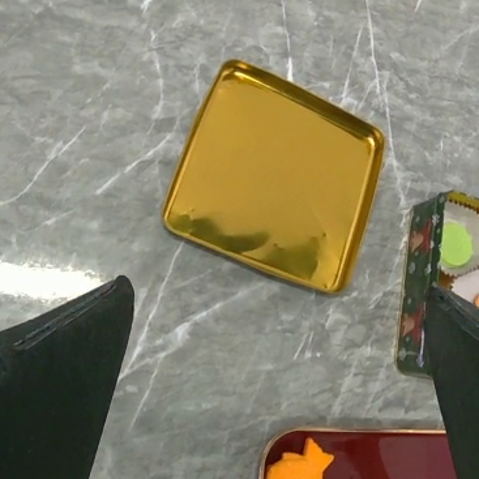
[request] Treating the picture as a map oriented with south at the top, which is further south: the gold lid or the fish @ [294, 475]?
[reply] the gold lid
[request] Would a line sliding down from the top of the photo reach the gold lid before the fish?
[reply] yes
